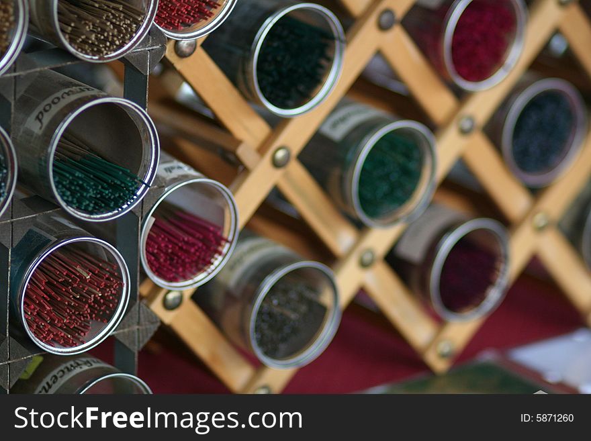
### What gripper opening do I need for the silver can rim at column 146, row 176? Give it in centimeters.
8.8

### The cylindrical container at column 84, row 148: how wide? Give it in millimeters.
87

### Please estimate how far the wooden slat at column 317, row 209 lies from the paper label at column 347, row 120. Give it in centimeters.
7.9

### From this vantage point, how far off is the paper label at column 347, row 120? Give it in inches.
45.5

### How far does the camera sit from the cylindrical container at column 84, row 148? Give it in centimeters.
97.1

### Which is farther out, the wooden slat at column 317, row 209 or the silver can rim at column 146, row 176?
wooden slat

